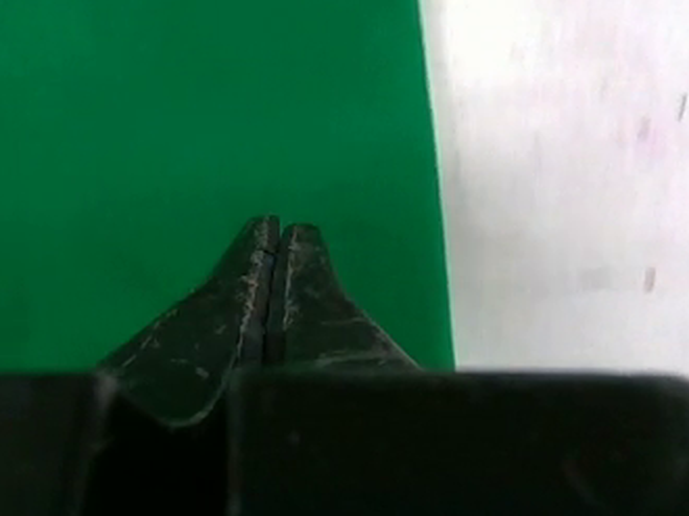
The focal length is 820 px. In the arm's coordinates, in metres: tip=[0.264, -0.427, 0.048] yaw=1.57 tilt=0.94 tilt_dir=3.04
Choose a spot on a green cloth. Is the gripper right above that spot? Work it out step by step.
Green cloth: pixel (40, 1)
Where the gripper would land: (271, 232)
Gap right in the image ≈ -0.050 m
Gap up in the image ≈ 0.050 m
Image right, in the arm's axes = (cos(yaw), sin(yaw)) = (cos(1.57), sin(1.57)) = (0.001, 1.000)
Image up, in the arm's axes = (-sin(yaw), cos(yaw)) = (-1.000, 0.001)
Move = gap right × image right + gap up × image up = -0.050 × (0.001, 1.000) + 0.050 × (-1.000, 0.001) = (-0.050, -0.050) m
Goal = tip + move = (0.264, -0.427) + (-0.050, -0.050) = (0.214, -0.477) m
Distance to move = √((-0.050)² + (-0.050)²) = 0.071 m
Lined up (within 0.02 m)? 0.071 ≥ 0.02, so no
